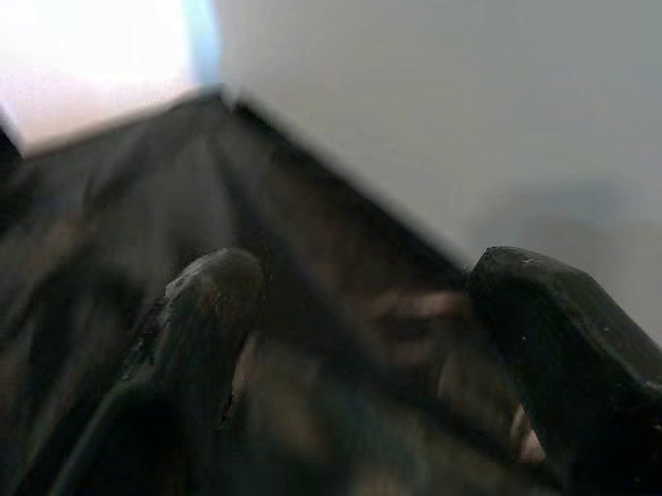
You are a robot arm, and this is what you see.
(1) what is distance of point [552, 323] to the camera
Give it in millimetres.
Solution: 69 millimetres from the camera.
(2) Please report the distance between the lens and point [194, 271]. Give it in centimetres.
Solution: 8.1 centimetres or so.
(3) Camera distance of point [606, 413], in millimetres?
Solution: Roughly 60 millimetres from the viewpoint.
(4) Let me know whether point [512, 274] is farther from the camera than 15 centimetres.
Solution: no
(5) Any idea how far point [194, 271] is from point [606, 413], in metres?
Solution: Around 0.072 metres, point to point.
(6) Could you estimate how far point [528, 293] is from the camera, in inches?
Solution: Point [528, 293] sits about 3.0 inches away.
